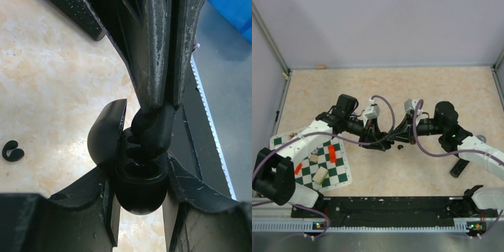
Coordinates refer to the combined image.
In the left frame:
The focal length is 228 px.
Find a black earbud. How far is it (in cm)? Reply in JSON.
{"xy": [153, 128], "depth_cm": 9.2}
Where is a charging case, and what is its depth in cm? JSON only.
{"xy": [141, 181], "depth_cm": 9.0}
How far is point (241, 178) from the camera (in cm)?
42.6
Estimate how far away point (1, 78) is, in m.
0.316
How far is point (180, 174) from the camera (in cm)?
9.8
